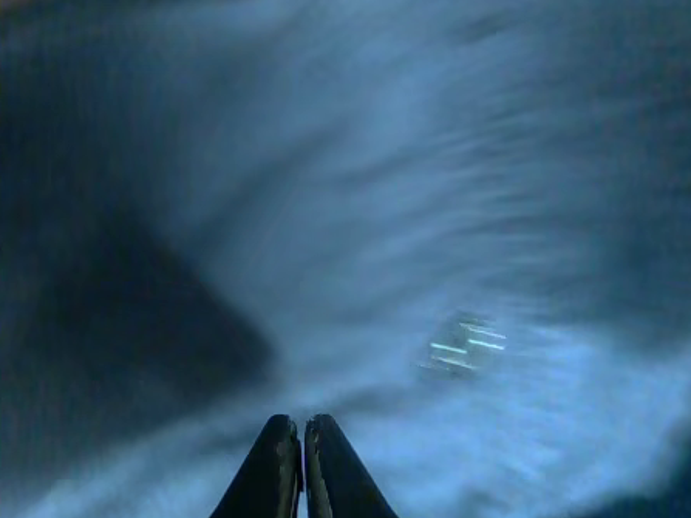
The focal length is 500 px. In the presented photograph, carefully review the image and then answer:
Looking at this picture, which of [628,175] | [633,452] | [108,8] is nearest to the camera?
[108,8]

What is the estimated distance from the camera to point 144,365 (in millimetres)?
125

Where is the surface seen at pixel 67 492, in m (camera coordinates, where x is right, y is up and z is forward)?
(-0.071, -0.059, 0.120)

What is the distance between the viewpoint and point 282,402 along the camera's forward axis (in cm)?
14.3

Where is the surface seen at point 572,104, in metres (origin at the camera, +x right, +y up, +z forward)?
(0.074, 0.051, 0.171)

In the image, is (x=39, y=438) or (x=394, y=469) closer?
(x=39, y=438)

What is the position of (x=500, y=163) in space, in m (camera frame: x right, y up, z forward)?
(0.048, 0.030, 0.164)

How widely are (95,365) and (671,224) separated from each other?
0.213 meters

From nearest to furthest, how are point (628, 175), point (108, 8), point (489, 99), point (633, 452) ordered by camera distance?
point (108, 8) → point (489, 99) → point (628, 175) → point (633, 452)

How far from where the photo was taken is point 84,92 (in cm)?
10.8

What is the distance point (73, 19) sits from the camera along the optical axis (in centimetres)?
10.3

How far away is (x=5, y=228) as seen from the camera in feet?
0.351

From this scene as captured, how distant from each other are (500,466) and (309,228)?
0.117 metres

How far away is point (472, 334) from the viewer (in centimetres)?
17.2

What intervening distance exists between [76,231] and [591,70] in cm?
16.4

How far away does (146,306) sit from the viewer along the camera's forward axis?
124mm

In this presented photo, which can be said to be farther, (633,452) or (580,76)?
(633,452)

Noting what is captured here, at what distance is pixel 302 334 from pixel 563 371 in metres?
0.109

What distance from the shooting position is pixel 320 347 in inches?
5.78

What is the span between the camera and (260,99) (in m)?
0.125

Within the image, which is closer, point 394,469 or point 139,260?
point 139,260

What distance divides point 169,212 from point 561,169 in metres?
0.130

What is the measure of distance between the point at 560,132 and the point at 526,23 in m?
0.037
